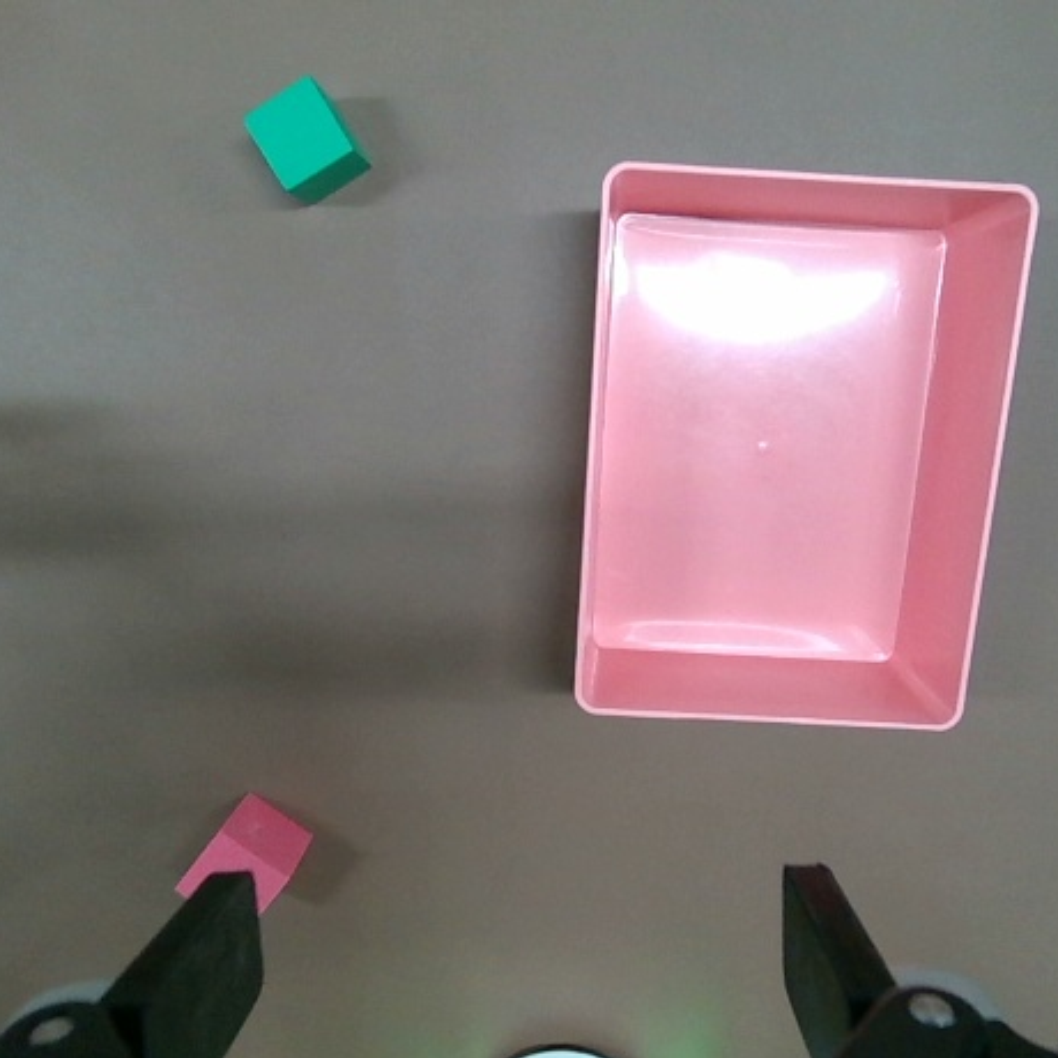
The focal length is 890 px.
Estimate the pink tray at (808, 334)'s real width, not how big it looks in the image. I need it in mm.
About 252mm.

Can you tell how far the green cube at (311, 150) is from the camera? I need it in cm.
About 53.0cm.

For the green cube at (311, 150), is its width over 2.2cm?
Yes.

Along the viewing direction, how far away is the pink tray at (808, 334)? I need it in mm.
About 597mm.

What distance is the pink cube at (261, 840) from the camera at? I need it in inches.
About 24.3in.

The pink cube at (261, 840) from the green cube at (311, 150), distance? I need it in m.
About 0.454m.

